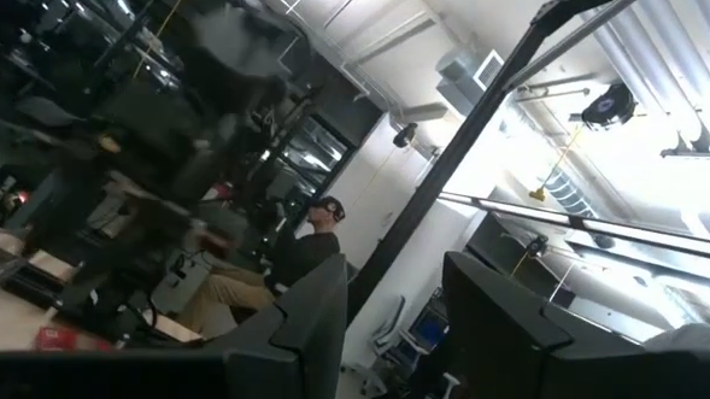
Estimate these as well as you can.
**Need to know the nearer one: pixel [610, 211] or pixel [373, 209].
A) pixel [610, 211]
B) pixel [373, 209]**
A) pixel [610, 211]

**What's the depth to pixel [58, 271]?
A) 0.71 m
B) 0.36 m**
A) 0.71 m

**Can you tell how far pixel [395, 330] is from the camera?
A) 2.60 m
B) 9.19 m
C) 4.89 m
D) 17.27 m**
C) 4.89 m

**Please compute the straight-line distance between pixel [58, 271] and pixel [610, 211].
A) 1.04 m
B) 1.64 m
C) 2.59 m
D) 4.09 m**
D) 4.09 m

**Estimate how far from the lens pixel [339, 59] is.
A) 13.92 m
B) 4.89 m
C) 8.26 m
D) 2.90 m**
B) 4.89 m

**Give me the range from the camera to pixel [315, 25].
A) 4.68 m
B) 13.36 m
C) 7.91 m
D) 2.77 m**
A) 4.68 m

**In this picture, how far from the camera is pixel [371, 227]?
A) 1.36 m
B) 5.13 m
C) 2.64 m**
B) 5.13 m

